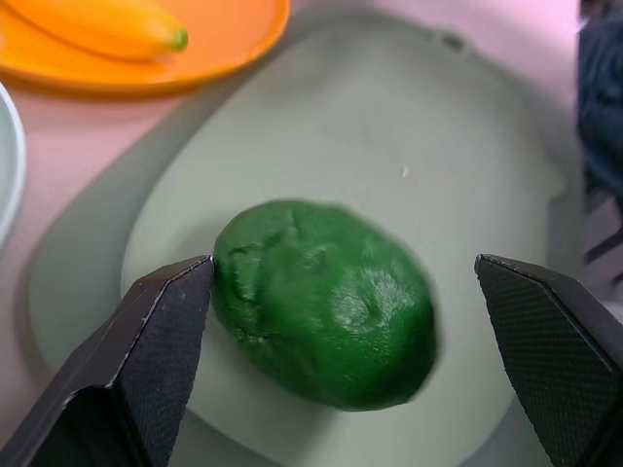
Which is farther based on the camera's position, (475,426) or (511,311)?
(475,426)

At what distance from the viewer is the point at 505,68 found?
31.3 cm

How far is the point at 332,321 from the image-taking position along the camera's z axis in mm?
86

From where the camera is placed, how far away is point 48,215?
136 mm

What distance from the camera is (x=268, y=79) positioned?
0.209 meters

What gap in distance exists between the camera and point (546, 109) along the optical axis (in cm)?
29.2

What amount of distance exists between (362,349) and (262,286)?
0.090 ft

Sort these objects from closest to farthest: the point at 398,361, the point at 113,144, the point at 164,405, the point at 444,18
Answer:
the point at 164,405, the point at 398,361, the point at 113,144, the point at 444,18

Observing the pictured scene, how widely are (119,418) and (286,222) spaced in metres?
0.060

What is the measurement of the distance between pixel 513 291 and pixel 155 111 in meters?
0.169

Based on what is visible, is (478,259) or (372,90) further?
(372,90)

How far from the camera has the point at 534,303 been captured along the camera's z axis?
2.96 inches

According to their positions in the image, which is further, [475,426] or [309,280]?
[475,426]

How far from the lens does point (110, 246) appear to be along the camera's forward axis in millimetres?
133

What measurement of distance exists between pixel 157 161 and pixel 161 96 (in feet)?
0.154

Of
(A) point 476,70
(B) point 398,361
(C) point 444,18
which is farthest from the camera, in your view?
(C) point 444,18

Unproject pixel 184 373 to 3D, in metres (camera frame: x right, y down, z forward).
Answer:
(-0.027, 0.029, 0.079)

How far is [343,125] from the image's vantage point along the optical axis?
20.5cm

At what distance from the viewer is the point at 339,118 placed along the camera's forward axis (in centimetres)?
20.8

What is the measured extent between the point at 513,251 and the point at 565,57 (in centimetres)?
31.2

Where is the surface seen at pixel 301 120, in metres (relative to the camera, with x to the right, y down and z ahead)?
(-0.006, -0.060, 0.198)

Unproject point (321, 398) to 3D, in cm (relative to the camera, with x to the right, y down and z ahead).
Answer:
(0.2, 4.0, 9.3)

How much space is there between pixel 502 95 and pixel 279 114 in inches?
7.28
